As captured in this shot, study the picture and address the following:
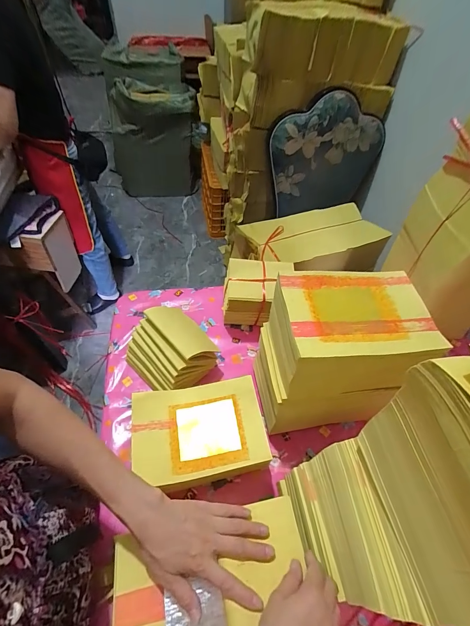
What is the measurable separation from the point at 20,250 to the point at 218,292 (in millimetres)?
843

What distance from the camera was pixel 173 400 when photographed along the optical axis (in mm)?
558

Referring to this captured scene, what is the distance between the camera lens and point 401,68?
103.7 centimetres

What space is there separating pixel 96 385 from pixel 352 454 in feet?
4.29

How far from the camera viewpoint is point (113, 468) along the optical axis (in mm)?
369

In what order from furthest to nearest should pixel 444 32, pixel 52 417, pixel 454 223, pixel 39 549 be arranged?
pixel 444 32 → pixel 454 223 → pixel 52 417 → pixel 39 549

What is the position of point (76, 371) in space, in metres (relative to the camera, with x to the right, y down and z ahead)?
(-0.759, 0.278, 1.440)

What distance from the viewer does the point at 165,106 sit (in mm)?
1901

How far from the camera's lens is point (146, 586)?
36.8cm

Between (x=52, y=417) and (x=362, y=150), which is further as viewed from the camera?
(x=362, y=150)

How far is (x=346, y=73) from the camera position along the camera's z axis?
994 millimetres

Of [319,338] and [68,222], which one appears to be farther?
[68,222]

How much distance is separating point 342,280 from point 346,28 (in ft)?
2.83

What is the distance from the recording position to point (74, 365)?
1458mm

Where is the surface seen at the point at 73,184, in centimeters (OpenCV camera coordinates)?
(-66.0, -52.5, 122.8)

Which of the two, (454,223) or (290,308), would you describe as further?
(454,223)

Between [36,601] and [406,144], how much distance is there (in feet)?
5.87

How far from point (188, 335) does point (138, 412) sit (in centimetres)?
18.3

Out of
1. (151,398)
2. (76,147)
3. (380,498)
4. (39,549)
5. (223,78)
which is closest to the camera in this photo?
(39,549)

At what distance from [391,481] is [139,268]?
180.9 cm

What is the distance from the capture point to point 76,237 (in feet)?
4.42

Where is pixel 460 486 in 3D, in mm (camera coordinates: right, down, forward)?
(160, 123, 214)

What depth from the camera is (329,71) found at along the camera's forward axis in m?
0.98
